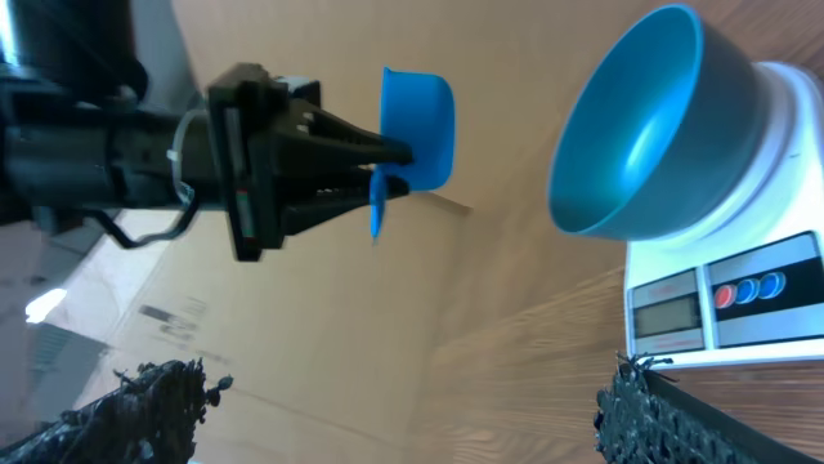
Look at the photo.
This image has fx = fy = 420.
The TCP, moving up or down in the tool frame to center on the small blue scoop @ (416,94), needs to go 4 cm up.
The white scale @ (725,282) sits 26 cm from the gripper's fingertips.
Distance from the claw tips to the blue bowl @ (664,156) is estimated at 21 cm.
The along-axis distance from the fingertips to the small blue scoop works out to 20 cm.
